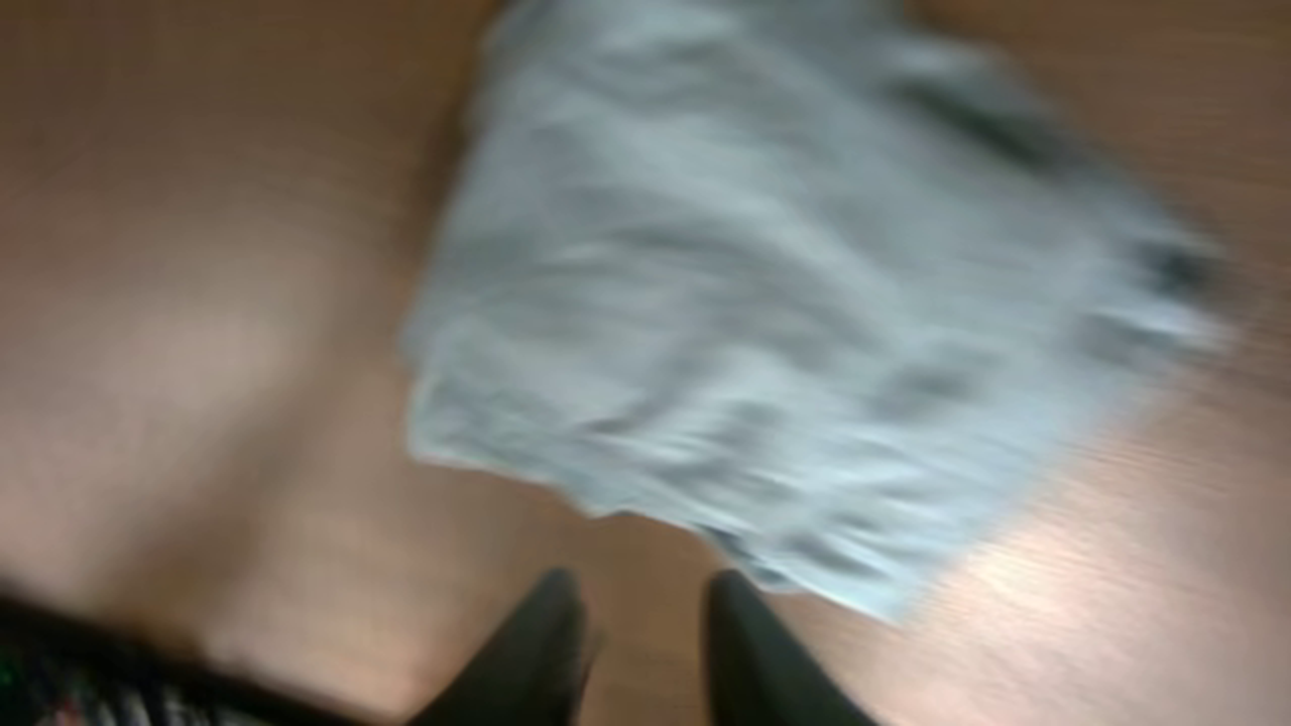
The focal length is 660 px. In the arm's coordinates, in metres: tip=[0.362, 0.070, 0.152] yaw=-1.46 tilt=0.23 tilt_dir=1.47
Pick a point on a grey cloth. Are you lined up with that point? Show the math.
Grey cloth: pixel (809, 289)
Where the gripper would land: (741, 297)
Gap right in the picture ≈ 0.024 m
Gap up in the picture ≈ 0.004 m
Picture right, in the arm's axes = (cos(yaw), sin(yaw)) = (cos(-1.46), sin(-1.46)) = (0.111, -0.994)
Picture up, in the arm's axes = (-sin(yaw), cos(yaw)) = (0.994, 0.111)
Move = gap right * picture right + gap up * picture up = 0.024 * (0.111, -0.994) + 0.004 * (0.994, 0.111) = (0.007, -0.023) m
Target = tip + move = (0.362, 0.070) + (0.007, -0.023) = (0.369, 0.047) m
Length of the move = sqrt(0.007^2 + (-0.023)^2) = 0.024 m
Lined up (within 0.02 m)? 0.024 >= 0.02, so no
